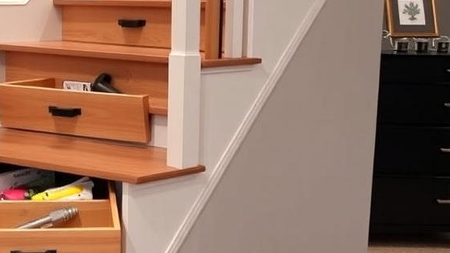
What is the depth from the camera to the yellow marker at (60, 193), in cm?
246.9
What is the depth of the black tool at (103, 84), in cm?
286.9
